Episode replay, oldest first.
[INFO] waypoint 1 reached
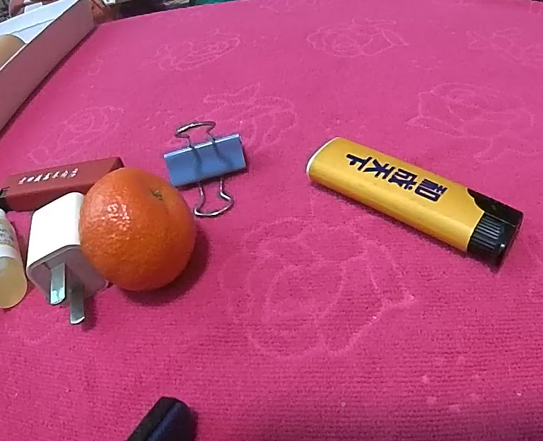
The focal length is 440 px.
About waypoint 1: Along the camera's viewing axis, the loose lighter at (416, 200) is 13.9cm out.
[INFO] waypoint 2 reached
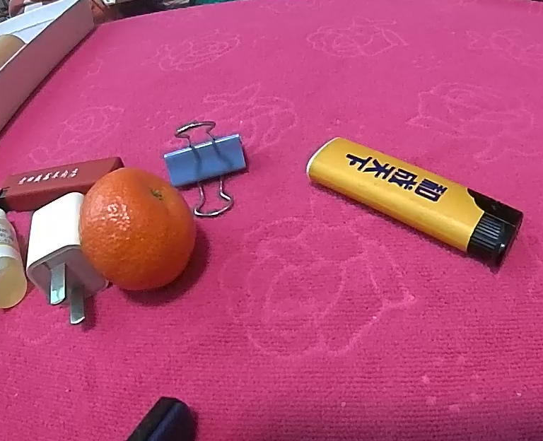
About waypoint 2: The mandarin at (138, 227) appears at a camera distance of 12.6cm.
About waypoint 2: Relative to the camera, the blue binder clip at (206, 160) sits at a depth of 17.7cm.
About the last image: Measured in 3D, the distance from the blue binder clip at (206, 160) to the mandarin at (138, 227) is 5.8cm.
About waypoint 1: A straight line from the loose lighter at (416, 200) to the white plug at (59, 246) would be 12.1cm long.
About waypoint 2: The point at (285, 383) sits 11.7cm from the camera.
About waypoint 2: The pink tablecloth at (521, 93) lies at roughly 19.8cm from the camera.
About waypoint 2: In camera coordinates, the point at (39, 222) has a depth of 14.9cm.
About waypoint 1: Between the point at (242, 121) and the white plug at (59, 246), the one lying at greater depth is the point at (242, 121).
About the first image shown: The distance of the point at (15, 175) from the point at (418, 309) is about 20.6cm.
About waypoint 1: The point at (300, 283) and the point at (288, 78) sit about 13.9cm from each other.
